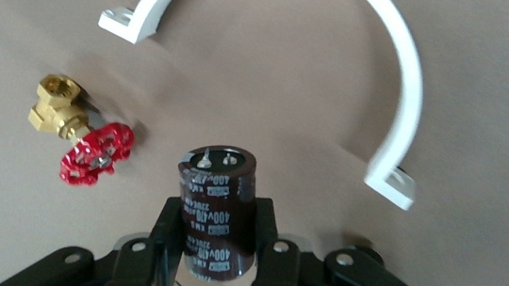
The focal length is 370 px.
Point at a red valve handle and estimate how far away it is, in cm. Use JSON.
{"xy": [107, 145], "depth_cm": 23.2}
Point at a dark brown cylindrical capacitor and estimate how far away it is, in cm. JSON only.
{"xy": [216, 173], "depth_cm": 13.0}
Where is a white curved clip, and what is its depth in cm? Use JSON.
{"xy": [137, 25], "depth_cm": 20.1}
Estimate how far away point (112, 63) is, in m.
0.244
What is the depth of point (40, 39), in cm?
25.5
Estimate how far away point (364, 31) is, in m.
0.190
